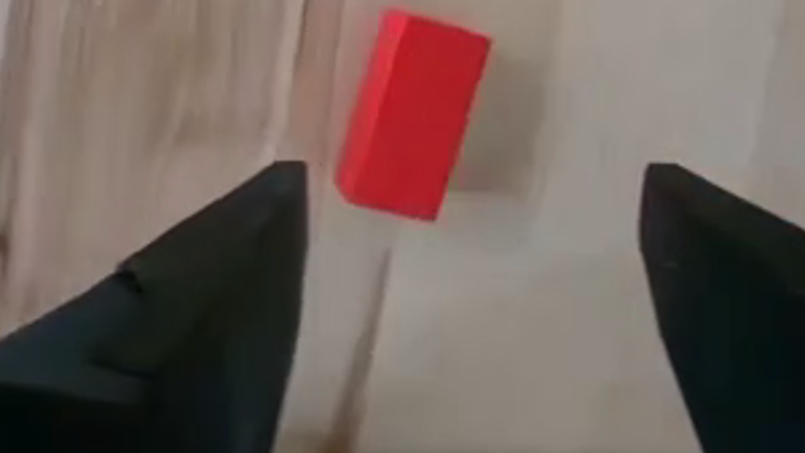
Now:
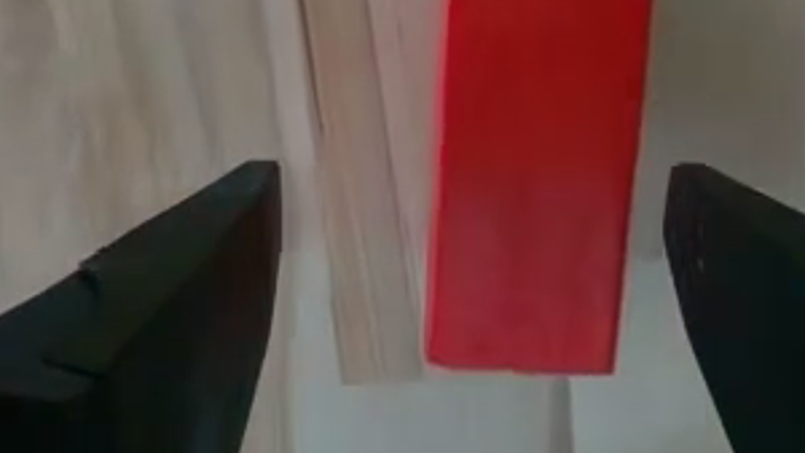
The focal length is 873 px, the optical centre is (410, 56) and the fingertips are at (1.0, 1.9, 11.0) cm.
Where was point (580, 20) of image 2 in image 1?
[453, 52]
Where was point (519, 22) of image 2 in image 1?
[423, 46]
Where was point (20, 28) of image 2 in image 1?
out of view
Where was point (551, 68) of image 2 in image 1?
[439, 67]
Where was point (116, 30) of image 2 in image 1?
[198, 1]
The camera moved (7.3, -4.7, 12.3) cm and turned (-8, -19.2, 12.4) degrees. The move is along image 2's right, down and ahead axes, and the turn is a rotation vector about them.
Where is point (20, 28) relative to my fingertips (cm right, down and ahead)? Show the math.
Same point in image 1: out of view, so can't triangulate
Depth ≈ 15.7 cm
Right of the camera = (x − centre x) × depth / focal length = (20 − 410) × 15.7 / 873 = -7.0 cm
Down from the camera = (y − centre y) × depth / focal length = (28 − 56) × 15.7 / 873 = -0.5 cm
From the fingertips = (right, down, depth) − fingertips = (-7.0, -0.5, 15.7) − (1.0, 1.9, 11.0) = (-8.0, -2.4, 4.7) cm
If I closed now, would that point be between the fingertips? no
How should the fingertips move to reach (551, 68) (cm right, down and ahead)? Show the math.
Same point in image 1: (439, 67)
Lens distortion: small
Without the rotation = (439, 67) rotated by (8, 19.2, -12.4) degrees = (735, -100)
Disparity in x = 735 − 551 = 184 px
Pixels from centre = 735 − 410 = 325 px
Depth = (focal length × move right − pixels from centre × move ahead) / disparity = (873 × 7.3 − 325 × 12.3) / 184 = (6372.9 − 3997.5) / 184 = 2375.4 / 184 = 12.9 cm
Right of the camera = (x − centre x) × depth / focal length = (551 − 410) × 12.9 / 873 = 2.1 cm
Down from the camera = (y − centre y) × depth / focal length = (68 − 56) × 12.9 / 873 = 0.2 cm
From the fingertips = (right, down, depth) − fingertips = (2.1, 0.2, 12.9) − (1.0, 1.9, 11.0) = (1.1, -1.7, 1.9) cm
If I closed now, would that point be between the fingertips? no
